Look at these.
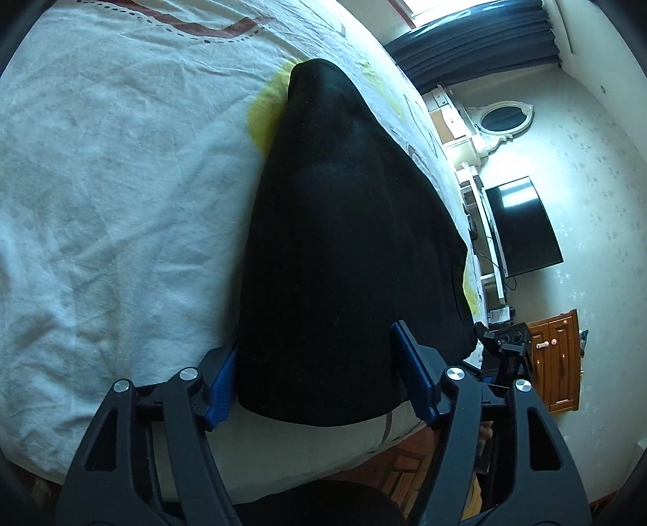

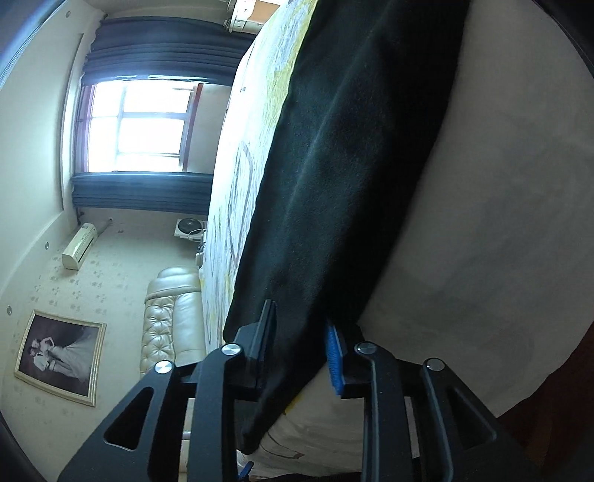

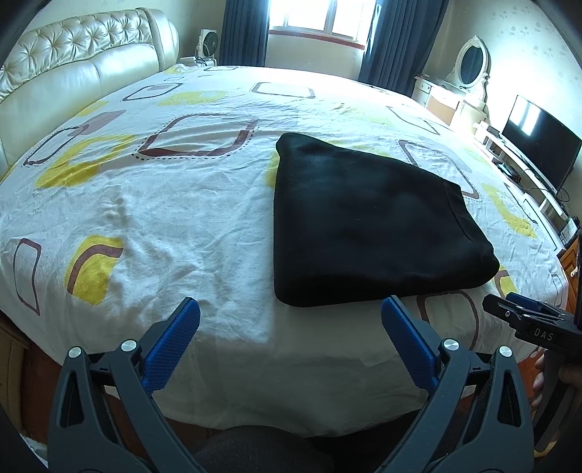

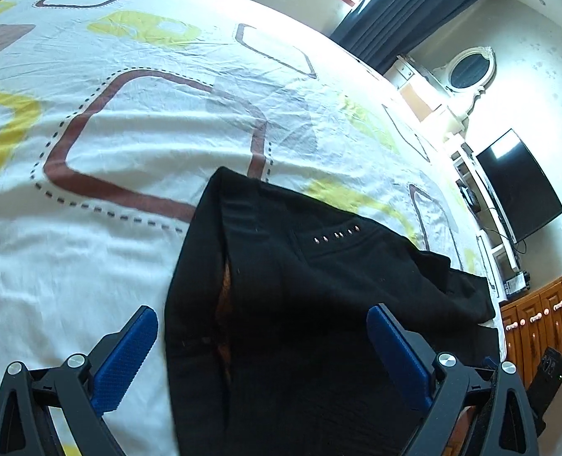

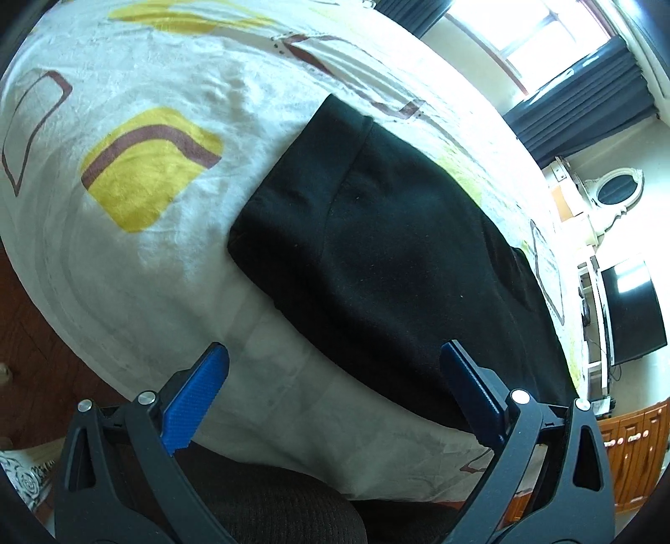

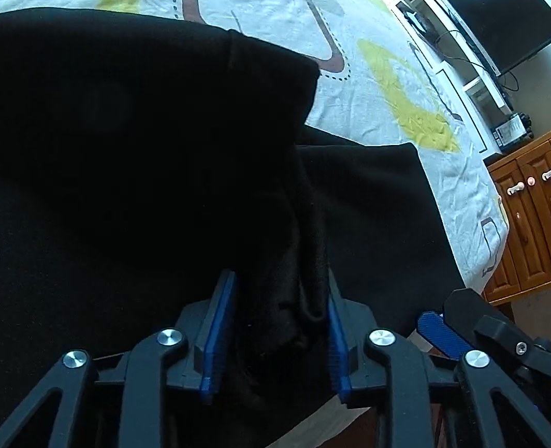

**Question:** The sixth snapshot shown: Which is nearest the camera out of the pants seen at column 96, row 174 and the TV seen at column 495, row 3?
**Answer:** The pants.

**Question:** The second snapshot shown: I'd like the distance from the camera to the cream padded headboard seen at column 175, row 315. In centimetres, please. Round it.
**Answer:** 162 centimeters.

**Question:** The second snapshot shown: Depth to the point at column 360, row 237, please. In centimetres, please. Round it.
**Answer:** 10 centimeters.

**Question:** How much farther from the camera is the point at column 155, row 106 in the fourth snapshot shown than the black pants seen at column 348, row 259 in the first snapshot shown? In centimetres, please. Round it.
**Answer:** 12 centimeters.

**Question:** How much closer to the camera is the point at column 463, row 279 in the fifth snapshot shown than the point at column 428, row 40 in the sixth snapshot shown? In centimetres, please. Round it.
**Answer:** 123 centimeters.

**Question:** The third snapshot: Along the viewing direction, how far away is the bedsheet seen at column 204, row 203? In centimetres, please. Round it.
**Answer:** 25 centimeters.

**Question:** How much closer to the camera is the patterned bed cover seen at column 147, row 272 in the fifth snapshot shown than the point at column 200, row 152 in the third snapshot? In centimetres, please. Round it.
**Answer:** 24 centimeters.

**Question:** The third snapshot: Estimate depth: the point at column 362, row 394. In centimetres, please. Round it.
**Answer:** 18 centimeters.

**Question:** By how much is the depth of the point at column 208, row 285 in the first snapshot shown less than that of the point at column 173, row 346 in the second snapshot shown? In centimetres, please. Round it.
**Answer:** 130 centimeters.

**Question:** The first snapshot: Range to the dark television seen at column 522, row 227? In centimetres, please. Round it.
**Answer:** 147 centimeters.

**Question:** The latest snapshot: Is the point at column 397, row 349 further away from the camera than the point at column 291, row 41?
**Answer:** No.

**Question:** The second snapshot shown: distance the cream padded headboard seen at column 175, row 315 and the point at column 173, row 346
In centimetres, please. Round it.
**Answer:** 29 centimeters.

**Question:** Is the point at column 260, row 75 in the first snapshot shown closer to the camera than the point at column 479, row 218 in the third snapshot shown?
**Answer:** Yes.

